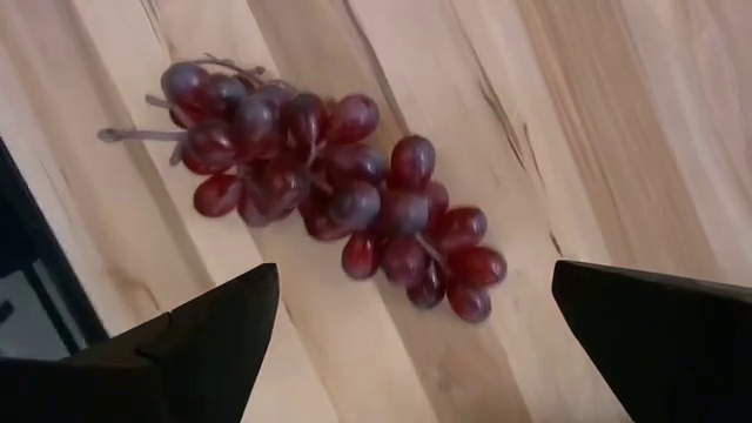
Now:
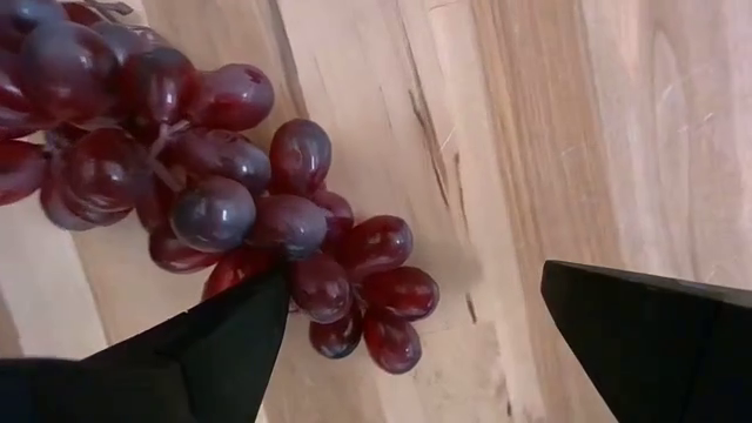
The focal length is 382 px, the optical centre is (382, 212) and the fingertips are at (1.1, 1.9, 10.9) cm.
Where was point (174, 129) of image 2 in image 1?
[318, 148]
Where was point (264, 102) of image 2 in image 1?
[374, 119]
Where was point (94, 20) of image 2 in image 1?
[252, 86]
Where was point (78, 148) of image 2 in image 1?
[266, 172]
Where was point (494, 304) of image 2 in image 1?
[574, 237]
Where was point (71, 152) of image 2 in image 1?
[258, 175]
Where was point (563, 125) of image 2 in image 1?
[613, 85]
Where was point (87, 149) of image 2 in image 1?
[272, 172]
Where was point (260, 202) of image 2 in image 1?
[383, 196]
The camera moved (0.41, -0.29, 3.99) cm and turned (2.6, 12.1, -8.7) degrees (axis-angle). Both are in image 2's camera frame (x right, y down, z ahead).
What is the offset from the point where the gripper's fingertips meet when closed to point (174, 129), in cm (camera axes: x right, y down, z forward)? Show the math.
Match in image 1: (318, 148)
Lens distortion: small
With the camera's turn undone = (318, 148) rotated by (-2.6, -12.1, 8.7) degrees = (242, 147)
Parallax in x = 242 - 174 = 68 px
Pixels from centre = 242 - 382 = -140 px
Depth = (focal length * move right - pixels from centre * move ahead) / parallax = (382 * 0.41 - (-140) * 3.99) / 68 = (156.62 - (-558.6)) / 68 = 715.22 / 68 = 10.5 cm
Right of the camera = (x - centre x) * depth / focal length = (174 - 382) * 10.5 / 382 = -5.7 cm
Down from the camera = (y - centre y) * depth / focal length = (129 - 212) * 10.5 / 382 = -2.3 cm
Offset = (right, down, depth) - fingertips = (-5.7, -2.3, 10.5) - (1.1, 1.9, 10.9) = (-6.8, -4.2, -0.4) cm
If I closed now, would that point be between the fingertips? no
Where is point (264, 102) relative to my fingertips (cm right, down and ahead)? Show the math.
Match in image 1: (374, 119)
Lens distortion: small
With the camera's turn undone = (374, 119) rotated by (-2.6, -12.1, 8.7) degrees = (306, 129)
Parallax in x = 306 - 264 = 42 px
Pixels from centre = 306 - 382 = -76 px
Depth = (focal length * move right - pixels from centre * move ahead) / parallax = (382 * 0.41 - (-76) * 3.99) / 42 = (156.62 - (-303.24)) / 42 = 459.86 / 42 = 10.9 cm
Right of the camera = (x - centre x) * depth / focal length = (264 - 382) * 10.9 / 382 = -3.4 cm
Down from the camera = (y - centre y) * depth / focal length = (102 - 212) * 10.9 / 382 = -3.1 cm
Offset = (right, down, depth) - fingertips = (-3.4, -3.1, 10.9) - (1.1, 1.9, 10.9) = (-4.5, -5.0, 0.0) cm
If I closed now, would that point be between the fingertips? no
